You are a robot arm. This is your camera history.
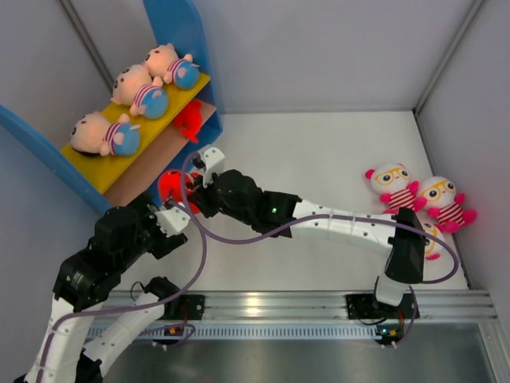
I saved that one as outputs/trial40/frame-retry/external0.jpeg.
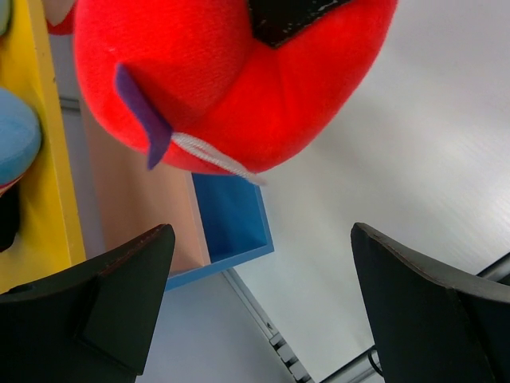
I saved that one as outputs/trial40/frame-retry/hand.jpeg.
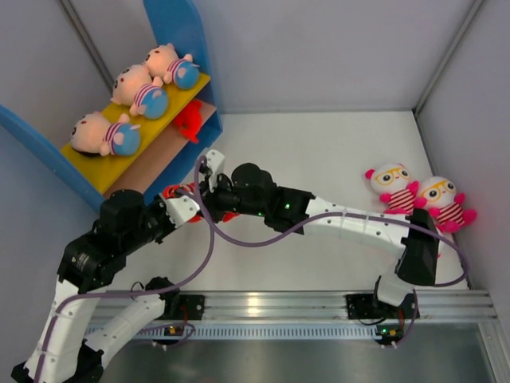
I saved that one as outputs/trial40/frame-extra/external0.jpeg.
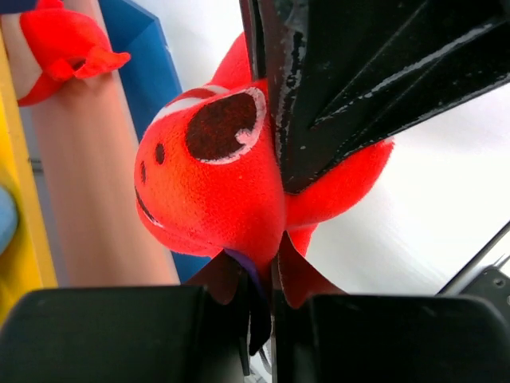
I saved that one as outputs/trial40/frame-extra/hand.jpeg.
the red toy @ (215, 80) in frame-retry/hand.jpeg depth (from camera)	10 centimetres.
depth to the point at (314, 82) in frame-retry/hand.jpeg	12 centimetres.
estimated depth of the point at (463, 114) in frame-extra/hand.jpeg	34 centimetres.
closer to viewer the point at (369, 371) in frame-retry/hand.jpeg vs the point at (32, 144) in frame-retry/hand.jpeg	The point at (32, 144) in frame-retry/hand.jpeg.
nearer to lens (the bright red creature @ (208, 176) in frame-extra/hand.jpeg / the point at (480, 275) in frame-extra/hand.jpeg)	The bright red creature @ (208, 176) in frame-extra/hand.jpeg.
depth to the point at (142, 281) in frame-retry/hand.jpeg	11 centimetres.
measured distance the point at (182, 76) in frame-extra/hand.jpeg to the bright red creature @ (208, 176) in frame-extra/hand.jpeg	50 centimetres.
